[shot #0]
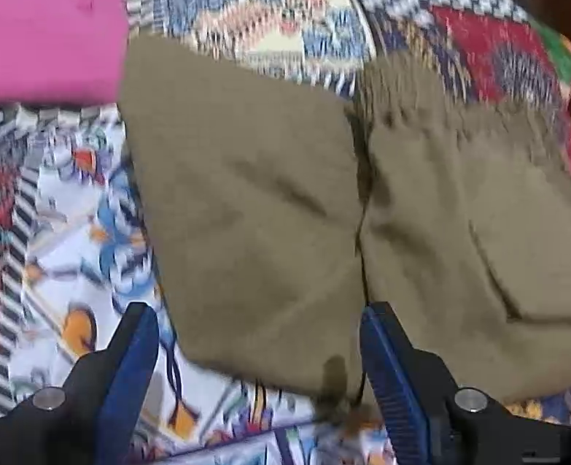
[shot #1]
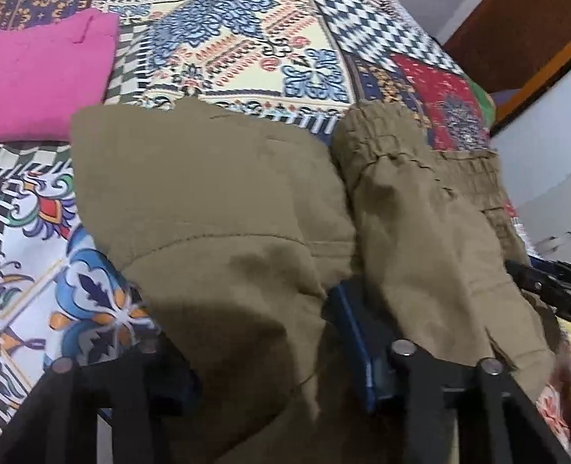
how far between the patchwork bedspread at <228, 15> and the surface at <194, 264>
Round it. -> 20 cm
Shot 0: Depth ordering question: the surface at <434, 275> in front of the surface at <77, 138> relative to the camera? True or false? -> true
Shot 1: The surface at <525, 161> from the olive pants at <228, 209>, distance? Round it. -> 141 cm
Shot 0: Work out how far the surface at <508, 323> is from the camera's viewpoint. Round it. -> 17 cm
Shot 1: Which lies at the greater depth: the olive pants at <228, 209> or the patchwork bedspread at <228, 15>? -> the patchwork bedspread
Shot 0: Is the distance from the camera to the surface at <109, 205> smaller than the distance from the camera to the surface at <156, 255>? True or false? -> false
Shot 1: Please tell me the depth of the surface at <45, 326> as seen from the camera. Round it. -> 11 cm
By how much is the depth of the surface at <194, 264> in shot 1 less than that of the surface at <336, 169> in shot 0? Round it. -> 12 cm
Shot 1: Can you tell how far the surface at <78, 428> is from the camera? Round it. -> 5 cm
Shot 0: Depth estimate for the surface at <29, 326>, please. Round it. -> 19 cm
